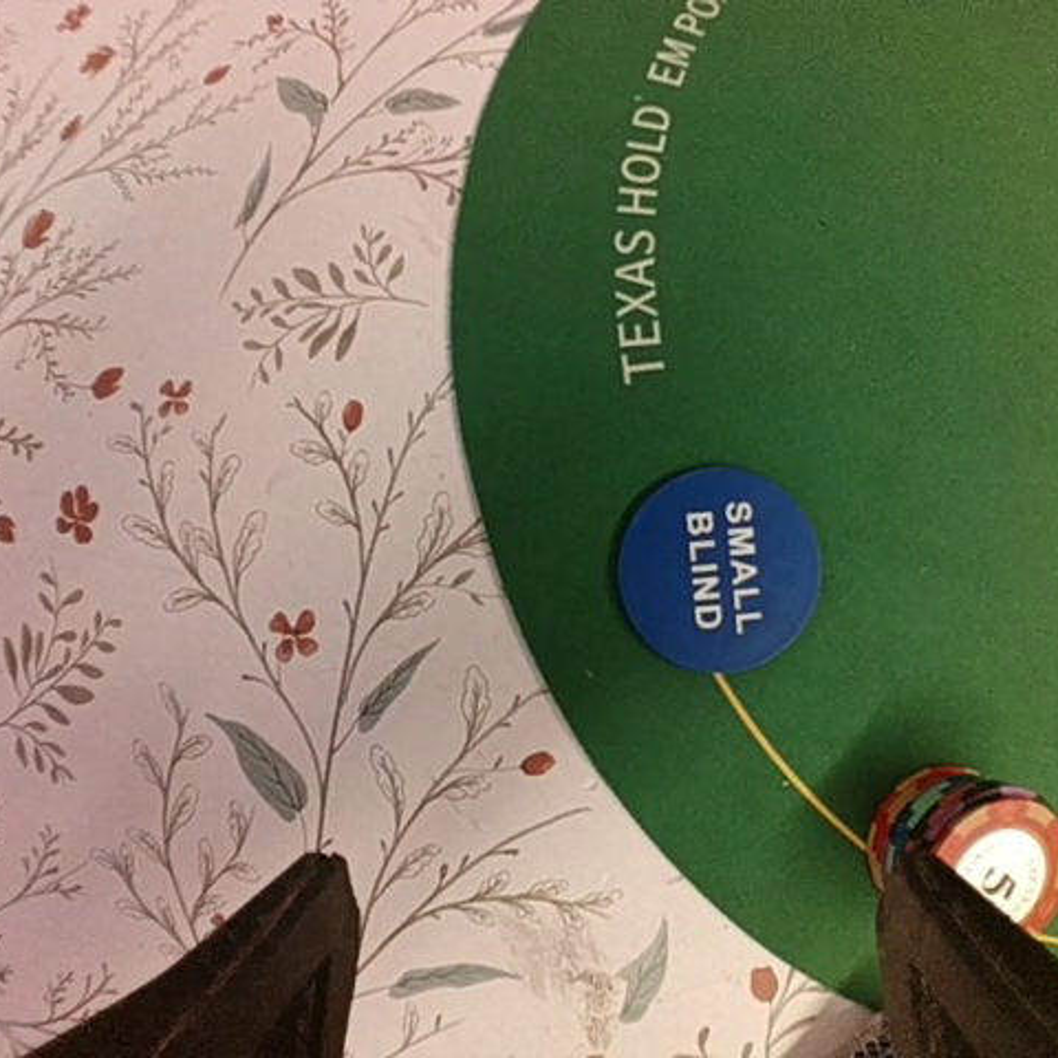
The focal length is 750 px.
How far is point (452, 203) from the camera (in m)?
0.19
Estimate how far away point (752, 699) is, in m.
0.17
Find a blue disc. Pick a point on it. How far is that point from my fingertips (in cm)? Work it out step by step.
Where the fingertips would meet: at (619, 899), depth ≈ 9.4 cm
Blue disc: at (719, 552), depth ≈ 17.5 cm
Ahead = object depth − fingertip depth = 17.5 − 9.4 = 8.1 cm
Right of the fingertips ≈ 2.4 cm
Down from the fingertips ≈ -4.4 cm
Straight-line distance = √(ahead² + right² + down²) = √(8.1² + 2.4² + (-4.4)²) = 9.5 cm
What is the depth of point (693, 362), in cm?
18.5
